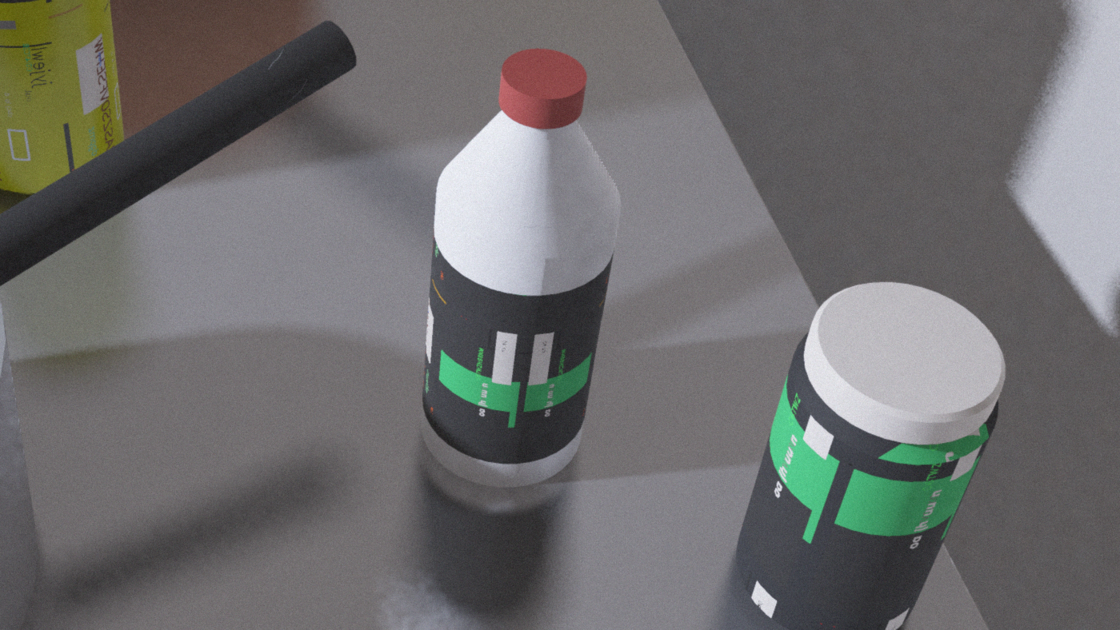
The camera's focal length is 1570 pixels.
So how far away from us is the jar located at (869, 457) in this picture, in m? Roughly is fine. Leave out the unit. 0.53
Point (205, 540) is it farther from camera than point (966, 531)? no
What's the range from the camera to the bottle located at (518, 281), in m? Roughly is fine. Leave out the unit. 0.57
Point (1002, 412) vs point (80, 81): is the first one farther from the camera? yes
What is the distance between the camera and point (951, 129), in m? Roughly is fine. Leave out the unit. 1.12
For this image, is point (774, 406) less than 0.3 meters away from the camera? no
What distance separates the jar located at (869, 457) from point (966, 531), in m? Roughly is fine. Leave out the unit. 0.66
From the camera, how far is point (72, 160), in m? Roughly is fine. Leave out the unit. 0.74
